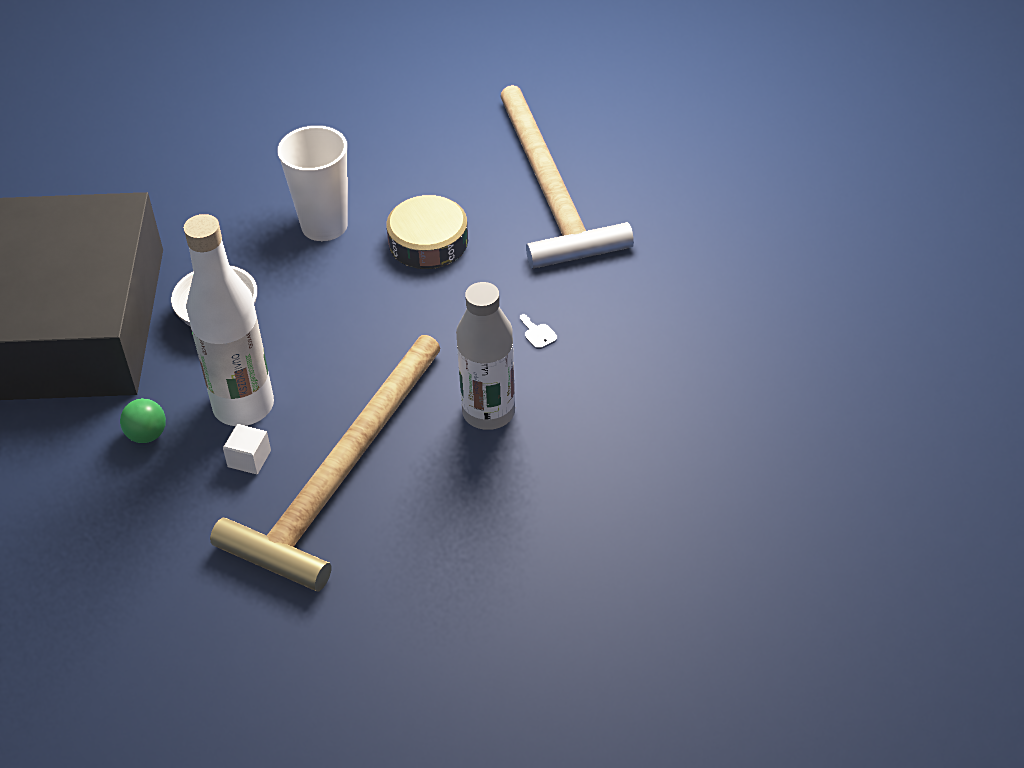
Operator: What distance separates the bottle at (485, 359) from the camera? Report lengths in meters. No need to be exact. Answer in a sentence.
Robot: The range from the camera to the bottle at (485, 359) is 1.4 meters.
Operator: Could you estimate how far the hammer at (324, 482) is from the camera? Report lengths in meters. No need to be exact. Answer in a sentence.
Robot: In camera coordinates, the hammer at (324, 482) has a depth of 1.4 meters.
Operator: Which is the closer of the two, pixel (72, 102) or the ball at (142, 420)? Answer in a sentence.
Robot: Of pixel (72, 102) and the ball at (142, 420), the one in front from the camera's view is the ball at (142, 420).
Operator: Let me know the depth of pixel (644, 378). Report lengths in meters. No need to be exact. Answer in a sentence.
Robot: From the viewpoint of this photo, pixel (644, 378) is 1.5 meters away.
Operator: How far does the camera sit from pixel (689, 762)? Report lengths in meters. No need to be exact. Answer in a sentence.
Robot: Pixel (689, 762) appears at a camera distance of 1.2 meters.
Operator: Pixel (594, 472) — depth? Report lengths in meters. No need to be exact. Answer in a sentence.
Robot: The range from the camera to pixel (594, 472) is 1.4 meters.
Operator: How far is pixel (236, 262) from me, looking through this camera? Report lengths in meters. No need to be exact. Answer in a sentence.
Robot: The range from the camera to pixel (236, 262) is 1.6 meters.
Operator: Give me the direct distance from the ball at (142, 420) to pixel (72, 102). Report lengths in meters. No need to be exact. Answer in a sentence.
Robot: The direct distance between the ball at (142, 420) and pixel (72, 102) works out to 0.6 meters.
